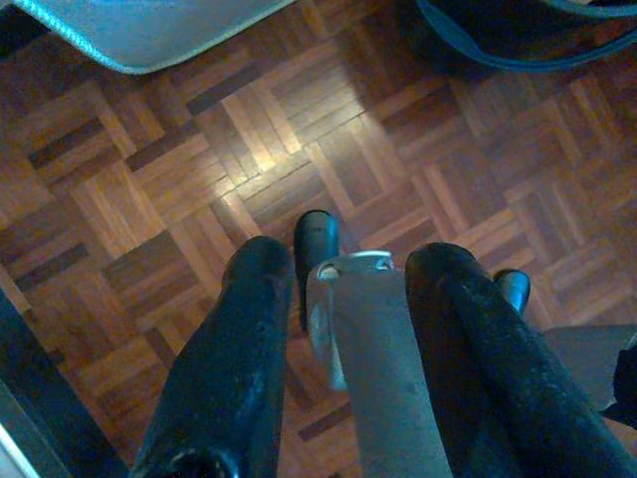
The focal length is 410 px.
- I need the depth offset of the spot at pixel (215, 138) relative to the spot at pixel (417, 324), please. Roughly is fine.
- 20 inches
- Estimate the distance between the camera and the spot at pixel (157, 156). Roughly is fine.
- 24 inches
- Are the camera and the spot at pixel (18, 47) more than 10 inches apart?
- yes
